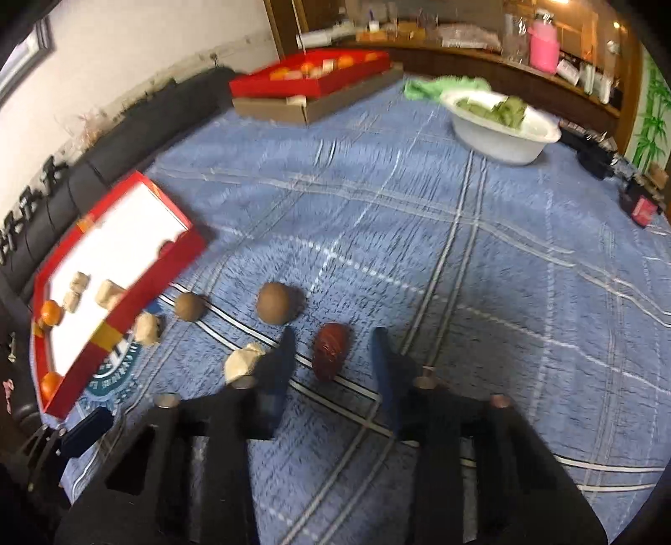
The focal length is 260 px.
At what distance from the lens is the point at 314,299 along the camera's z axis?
16.2 cm

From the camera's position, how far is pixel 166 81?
0.826 meters

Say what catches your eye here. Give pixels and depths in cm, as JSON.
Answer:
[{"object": "dark red date", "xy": [331, 350], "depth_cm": 12.9}]

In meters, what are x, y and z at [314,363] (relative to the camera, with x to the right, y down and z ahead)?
(-0.009, 0.048, 0.131)

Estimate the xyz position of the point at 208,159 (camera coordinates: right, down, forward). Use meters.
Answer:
(-0.183, -0.169, 0.324)

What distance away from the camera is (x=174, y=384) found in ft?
0.452

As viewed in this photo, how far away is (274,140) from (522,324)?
34.6 cm

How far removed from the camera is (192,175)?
305mm

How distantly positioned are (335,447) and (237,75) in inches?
56.25

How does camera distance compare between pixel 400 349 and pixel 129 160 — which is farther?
pixel 129 160

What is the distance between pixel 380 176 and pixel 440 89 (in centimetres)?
28.6

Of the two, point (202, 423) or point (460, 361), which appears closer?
point (202, 423)

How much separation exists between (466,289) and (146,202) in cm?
38.4

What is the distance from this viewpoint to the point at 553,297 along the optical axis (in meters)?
0.129

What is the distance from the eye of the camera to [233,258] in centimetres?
19.1

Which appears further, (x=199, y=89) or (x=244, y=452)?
(x=199, y=89)

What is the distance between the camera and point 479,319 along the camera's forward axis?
135mm

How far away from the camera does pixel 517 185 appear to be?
0.641 ft
